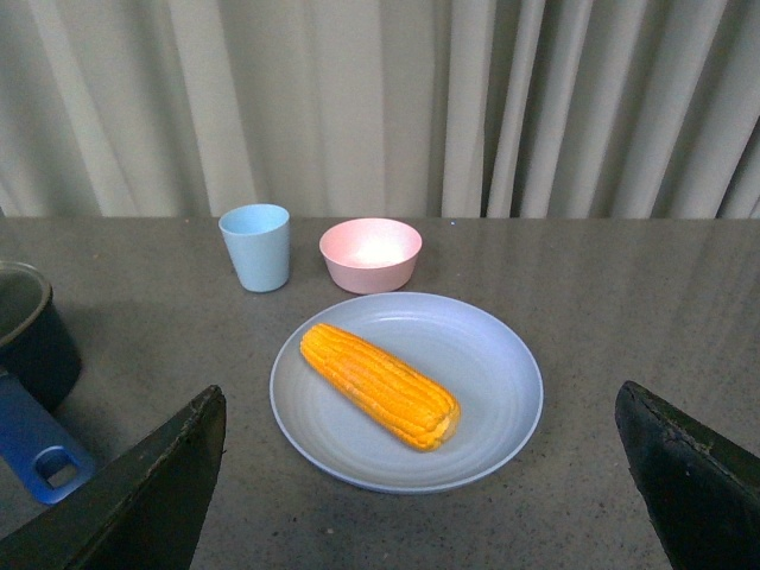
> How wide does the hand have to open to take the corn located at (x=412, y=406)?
roughly 4.9 cm
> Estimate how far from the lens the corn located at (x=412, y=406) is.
roughly 35.0 cm
